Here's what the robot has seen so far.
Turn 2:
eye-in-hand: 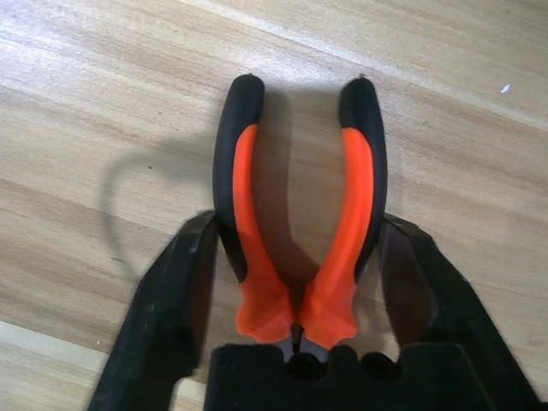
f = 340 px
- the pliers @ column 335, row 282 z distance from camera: 4.3 inches.
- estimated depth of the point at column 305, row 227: 5.0 inches.
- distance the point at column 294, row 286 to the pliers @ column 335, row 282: 1.0 inches.
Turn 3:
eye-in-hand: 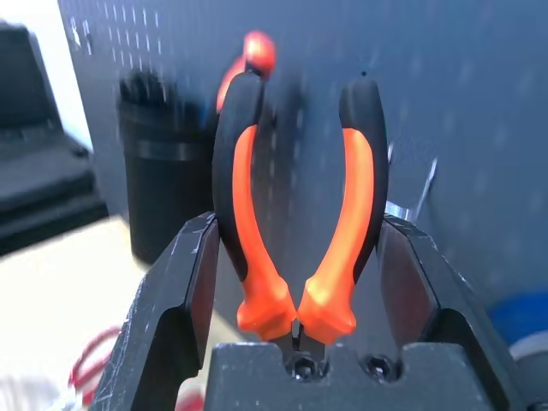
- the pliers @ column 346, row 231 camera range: 4.8 inches.
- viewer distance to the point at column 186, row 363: 3.6 inches.
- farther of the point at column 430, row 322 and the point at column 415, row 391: The point at column 430, row 322.
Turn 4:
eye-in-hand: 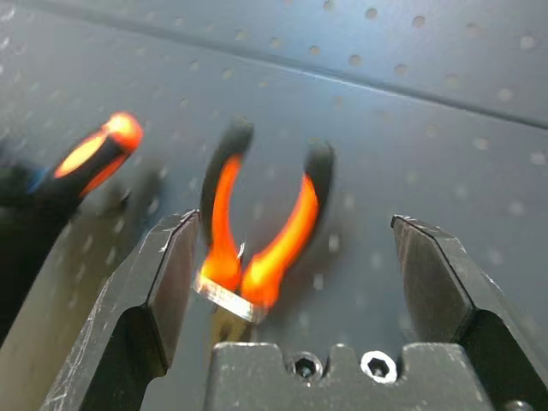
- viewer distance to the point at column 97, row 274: 10.2 inches.
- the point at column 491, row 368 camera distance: 2.9 inches.
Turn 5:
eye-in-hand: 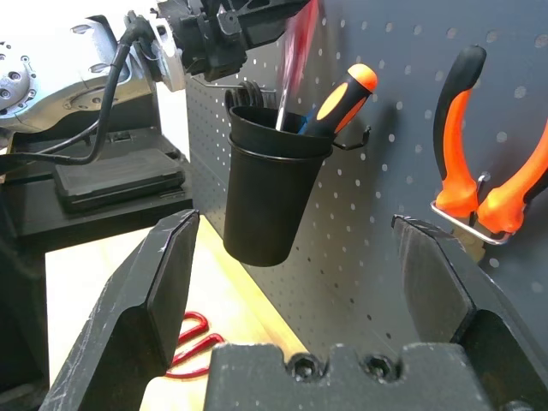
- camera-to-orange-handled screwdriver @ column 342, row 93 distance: 9.0 inches.
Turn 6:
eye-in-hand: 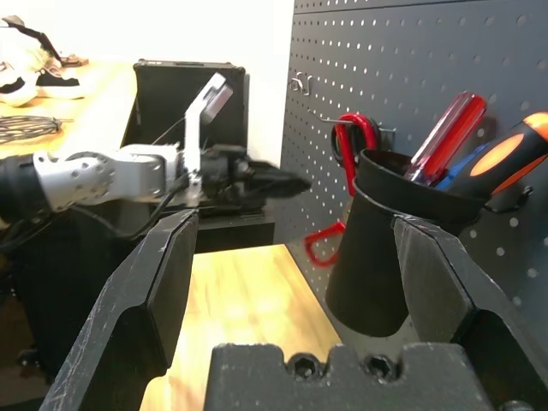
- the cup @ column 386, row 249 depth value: 8.3 inches.
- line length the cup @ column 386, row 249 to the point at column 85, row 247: 24.6 inches.
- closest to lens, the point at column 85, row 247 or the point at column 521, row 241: The point at column 521, row 241.
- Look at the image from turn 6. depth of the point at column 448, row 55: 10.7 inches.
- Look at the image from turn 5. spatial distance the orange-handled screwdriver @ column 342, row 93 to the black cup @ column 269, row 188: 3.3 inches.
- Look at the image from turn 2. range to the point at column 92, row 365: 5.5 inches.
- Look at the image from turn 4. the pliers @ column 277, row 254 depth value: 6.8 inches.
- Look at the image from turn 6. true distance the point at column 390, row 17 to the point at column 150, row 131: 50.6 inches.
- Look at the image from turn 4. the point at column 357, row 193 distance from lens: 7.4 inches.
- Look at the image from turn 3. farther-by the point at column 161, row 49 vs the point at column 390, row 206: 5.2 inches.
